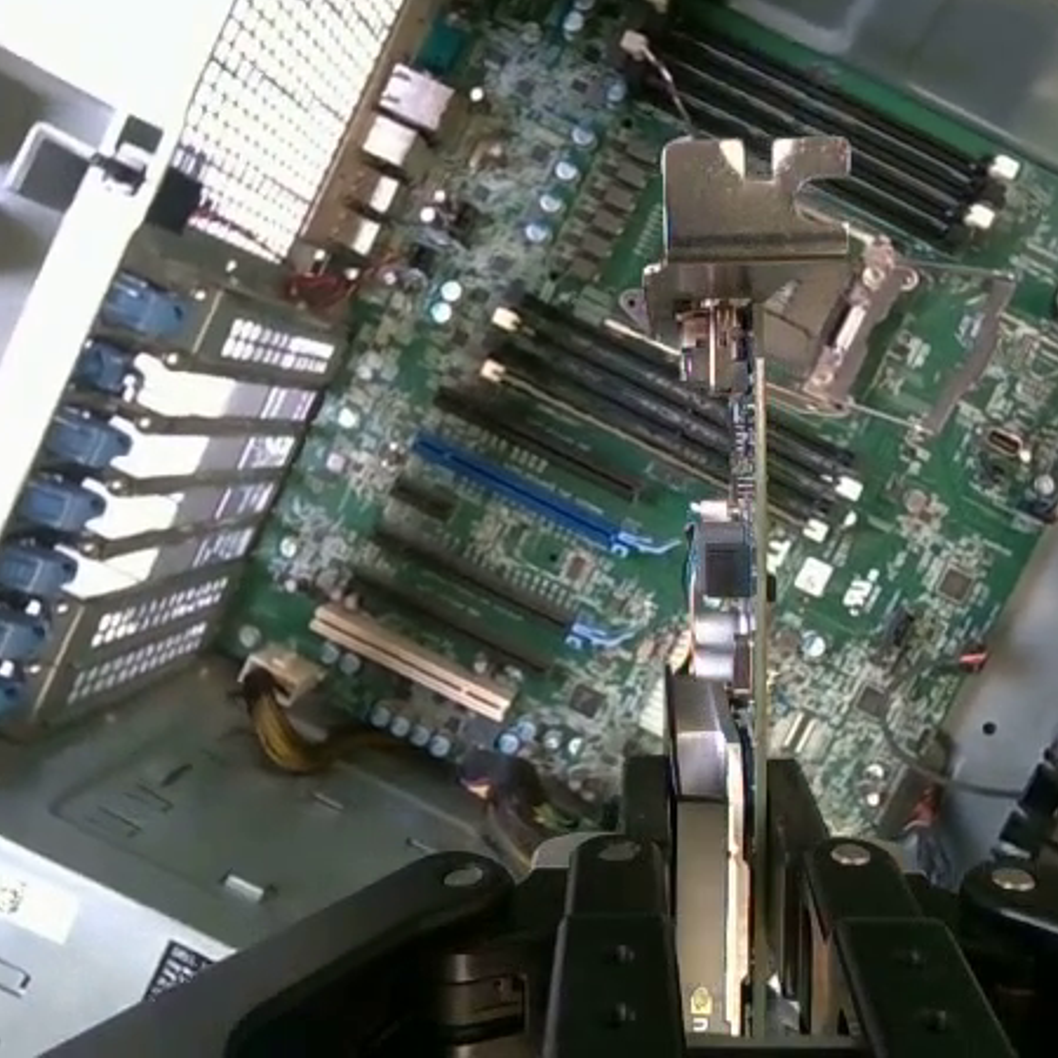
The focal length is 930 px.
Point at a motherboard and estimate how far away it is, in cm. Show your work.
Position in the image: (473, 551)
Edges: (366, 280), (1013, 590)
Apparent span = √((1013 - 366)² + (590 - 280)²) = 717 px
Physical span ≈ 28.8 cm
Depth = focal length · physical span / apparent span = 930 · 28.8 / 717 = 37.4 cm
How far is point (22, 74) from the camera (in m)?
0.388
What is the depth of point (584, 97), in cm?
36.4
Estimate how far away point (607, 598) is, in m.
0.377
